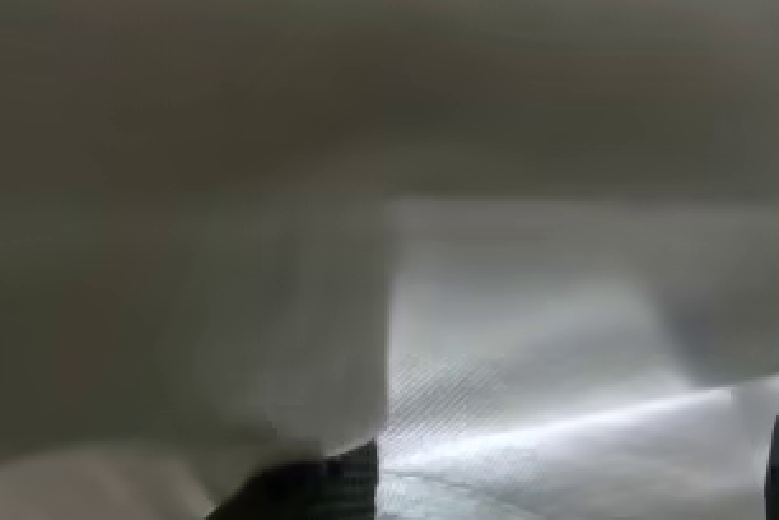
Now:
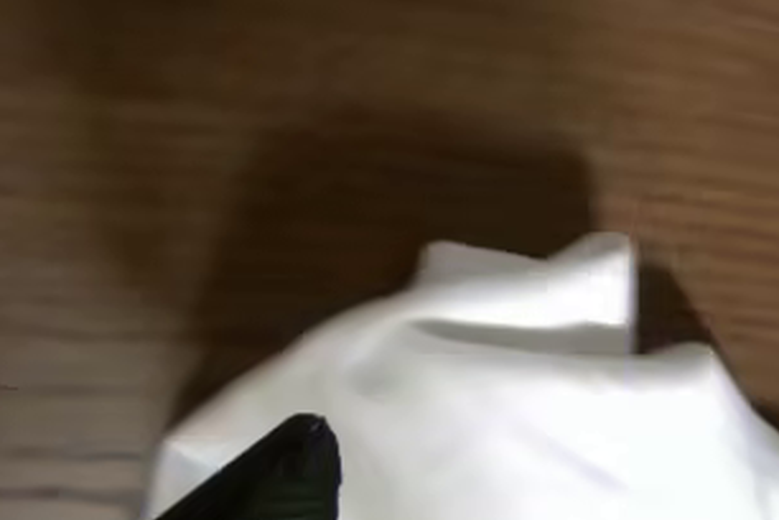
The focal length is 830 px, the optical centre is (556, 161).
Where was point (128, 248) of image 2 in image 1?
out of view
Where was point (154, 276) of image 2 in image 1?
out of view
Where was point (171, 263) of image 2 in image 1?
out of view
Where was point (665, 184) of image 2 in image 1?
out of view
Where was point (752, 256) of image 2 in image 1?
out of view
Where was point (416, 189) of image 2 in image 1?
out of view
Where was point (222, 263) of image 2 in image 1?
out of view
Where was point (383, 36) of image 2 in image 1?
out of view
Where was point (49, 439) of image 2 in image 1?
out of view
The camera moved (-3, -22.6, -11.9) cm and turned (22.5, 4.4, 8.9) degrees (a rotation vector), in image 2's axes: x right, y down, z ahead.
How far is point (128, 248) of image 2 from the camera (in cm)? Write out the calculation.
Same point in image 1: out of view, so can't triangulate
Estimated depth ≈ 15.6 cm
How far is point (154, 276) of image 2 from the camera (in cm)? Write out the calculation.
Same point in image 1: out of view, so can't triangulate
Estimated depth ≈ 15.8 cm
